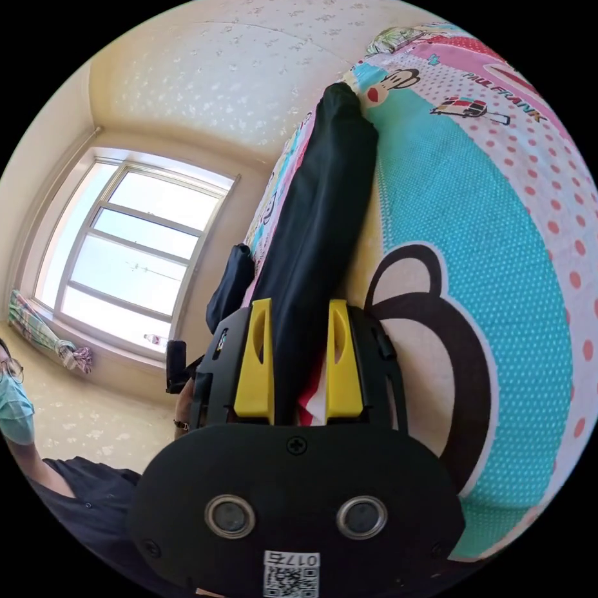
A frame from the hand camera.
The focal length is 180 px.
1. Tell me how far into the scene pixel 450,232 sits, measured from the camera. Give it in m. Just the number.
0.08
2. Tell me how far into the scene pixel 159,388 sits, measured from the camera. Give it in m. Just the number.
1.11
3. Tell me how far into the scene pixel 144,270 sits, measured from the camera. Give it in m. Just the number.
1.27
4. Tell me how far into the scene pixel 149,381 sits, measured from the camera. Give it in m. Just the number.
1.07
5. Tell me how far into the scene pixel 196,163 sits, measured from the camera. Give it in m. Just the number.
1.32
